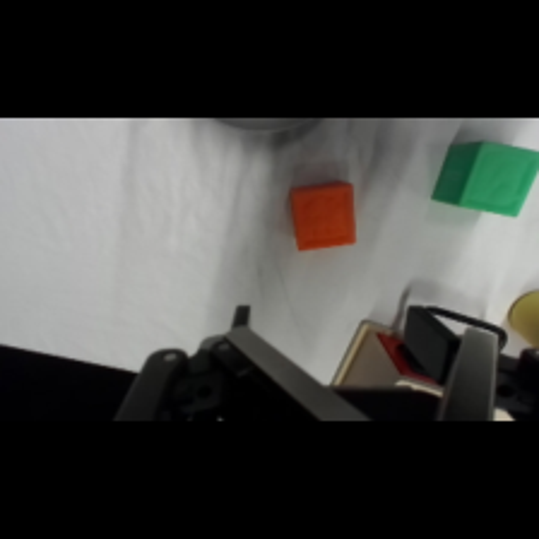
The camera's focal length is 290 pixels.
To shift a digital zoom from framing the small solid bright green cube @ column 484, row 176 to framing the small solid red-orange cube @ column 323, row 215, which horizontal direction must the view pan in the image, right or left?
Left.
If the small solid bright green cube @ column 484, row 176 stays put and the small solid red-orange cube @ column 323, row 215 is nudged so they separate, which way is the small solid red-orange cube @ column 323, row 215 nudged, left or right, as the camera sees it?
Left.
